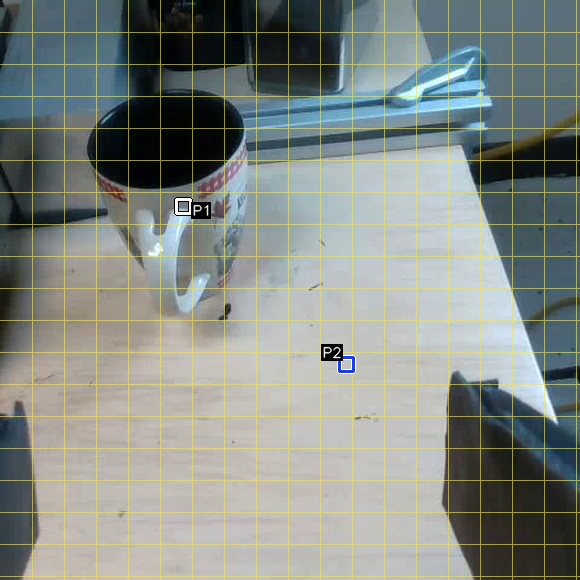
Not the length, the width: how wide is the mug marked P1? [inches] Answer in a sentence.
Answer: The width of the mug marked P1 is 2.9 inches.
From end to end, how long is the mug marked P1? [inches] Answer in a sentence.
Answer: Physically, the mug marked P1 is about 4.6 inches in length.
